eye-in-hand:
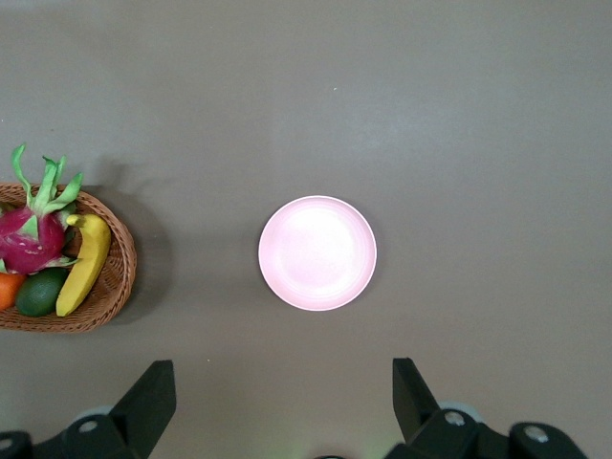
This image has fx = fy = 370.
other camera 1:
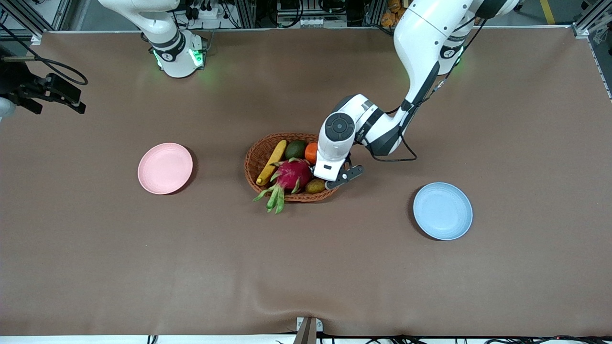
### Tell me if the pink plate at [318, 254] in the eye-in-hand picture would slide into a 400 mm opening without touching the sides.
yep

